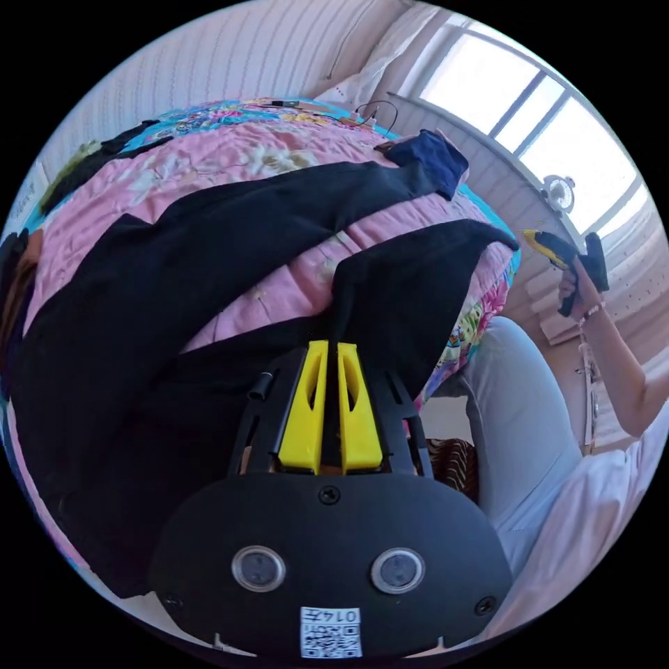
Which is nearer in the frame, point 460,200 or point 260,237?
point 260,237

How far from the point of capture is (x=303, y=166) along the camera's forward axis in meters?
0.285

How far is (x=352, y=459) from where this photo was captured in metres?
0.061

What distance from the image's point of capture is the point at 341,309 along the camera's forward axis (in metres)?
0.179

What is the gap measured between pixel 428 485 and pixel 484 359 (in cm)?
37.2

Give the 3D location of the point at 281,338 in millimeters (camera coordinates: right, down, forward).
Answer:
(-48, -3, 163)

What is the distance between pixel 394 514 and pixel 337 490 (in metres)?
0.018

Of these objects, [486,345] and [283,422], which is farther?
[486,345]

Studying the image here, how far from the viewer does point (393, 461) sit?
5.9 cm

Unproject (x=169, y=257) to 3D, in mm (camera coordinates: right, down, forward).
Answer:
(-167, -84, 141)

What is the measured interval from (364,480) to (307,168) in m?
0.394

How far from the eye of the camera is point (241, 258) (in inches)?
6.64

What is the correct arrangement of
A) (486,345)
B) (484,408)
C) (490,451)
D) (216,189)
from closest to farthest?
(216,189), (490,451), (484,408), (486,345)

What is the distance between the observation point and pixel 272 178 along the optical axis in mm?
223

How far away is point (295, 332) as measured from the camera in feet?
0.555

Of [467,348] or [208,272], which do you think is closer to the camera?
[208,272]

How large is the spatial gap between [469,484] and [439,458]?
2.85 inches

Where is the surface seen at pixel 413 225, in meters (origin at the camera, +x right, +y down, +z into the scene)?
(0.133, -0.204, 0.295)

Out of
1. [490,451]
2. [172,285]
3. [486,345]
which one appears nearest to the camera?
[172,285]

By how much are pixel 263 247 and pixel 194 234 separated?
8.0 cm

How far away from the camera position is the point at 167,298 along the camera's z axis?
0.432 ft

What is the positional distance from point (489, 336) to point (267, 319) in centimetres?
41.4

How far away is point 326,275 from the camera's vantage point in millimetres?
201
